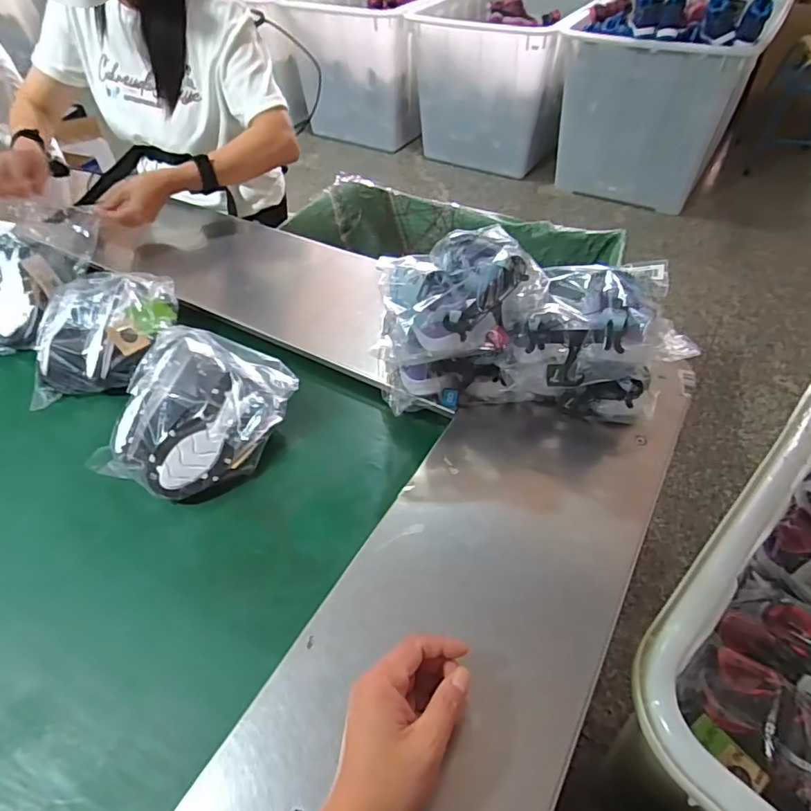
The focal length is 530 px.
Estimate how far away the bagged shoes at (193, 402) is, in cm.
65.1
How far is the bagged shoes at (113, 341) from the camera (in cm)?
75.7
